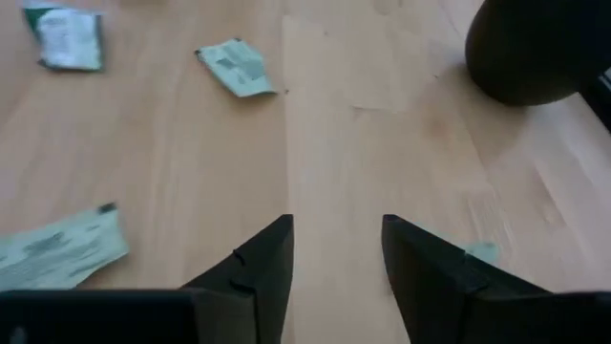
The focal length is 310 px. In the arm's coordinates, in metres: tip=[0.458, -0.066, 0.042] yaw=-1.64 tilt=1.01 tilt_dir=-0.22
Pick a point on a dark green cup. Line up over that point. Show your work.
Dark green cup: pixel (535, 48)
Where the gripper would land: (306, 270)
Error right in the picture ≈ 0.149 m
Error up in the picture ≈ 0.147 m
Picture right, in the arm's axes = (cos(yaw), sin(yaw)) = (cos(-1.64), sin(-1.64)) = (-0.069, -0.998)
Picture up, in the arm's axes = (-sin(yaw), cos(yaw)) = (0.998, -0.069)
Move = error right · picture right + error up · picture up = 0.149 · (-0.069, -0.998) + 0.147 · (0.998, -0.069) = (0.136, -0.159) m
Target = tip + move = (0.458, -0.066) + (0.136, -0.159) = (0.594, -0.225) m
Distance to move = √(0.136² + (-0.159)²) = 0.209 m
Lined up already (within 0.02 m)? 0.209 ≥ 0.02, so no
